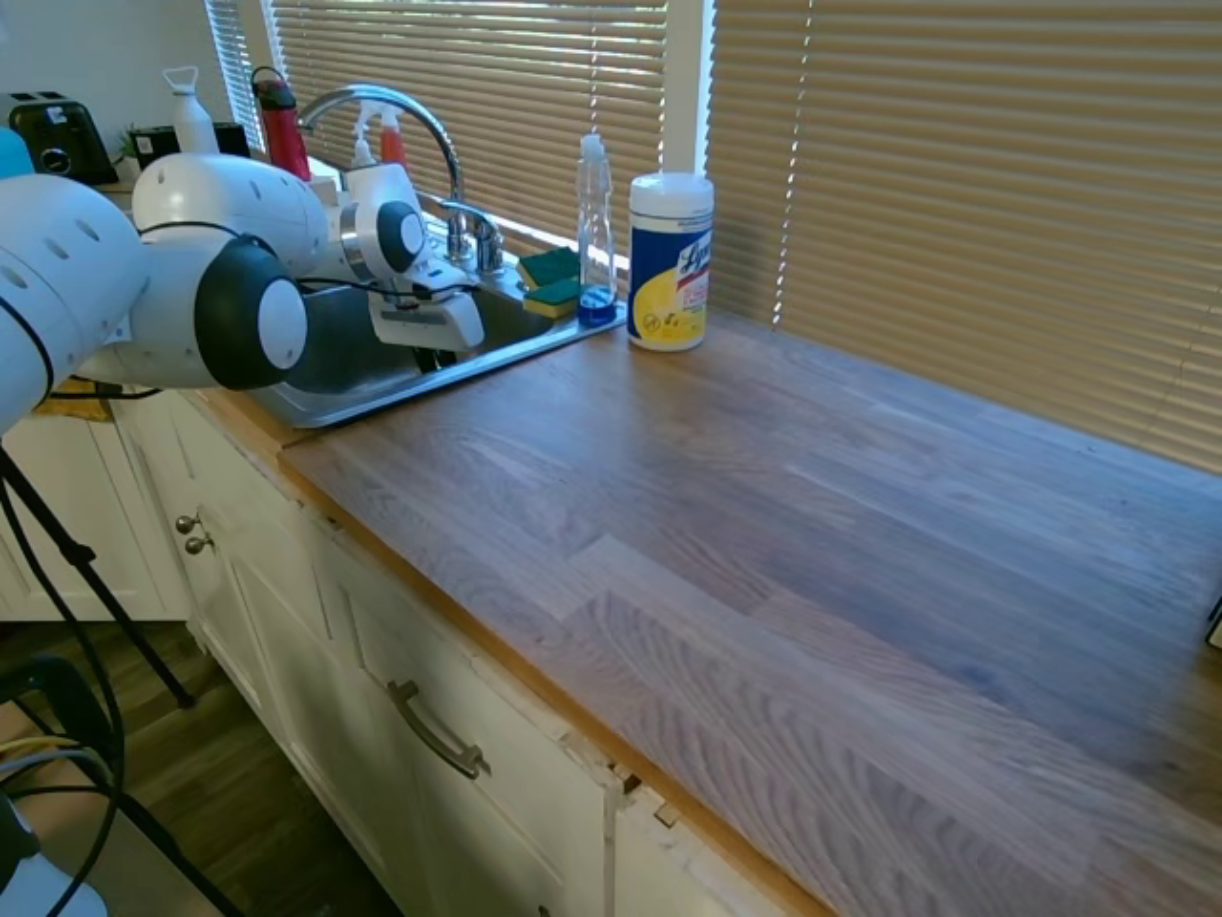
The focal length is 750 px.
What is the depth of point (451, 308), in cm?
100.1
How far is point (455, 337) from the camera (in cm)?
103.1
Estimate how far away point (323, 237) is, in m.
0.713
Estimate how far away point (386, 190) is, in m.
0.930
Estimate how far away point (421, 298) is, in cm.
100.5
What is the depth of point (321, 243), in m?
0.712
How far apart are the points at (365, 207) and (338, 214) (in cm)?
3.4
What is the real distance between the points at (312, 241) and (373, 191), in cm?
25.9
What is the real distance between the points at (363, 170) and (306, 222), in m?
0.299
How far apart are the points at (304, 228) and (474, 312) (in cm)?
35.7
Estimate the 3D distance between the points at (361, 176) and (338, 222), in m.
0.083
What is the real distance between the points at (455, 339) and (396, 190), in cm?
20.2
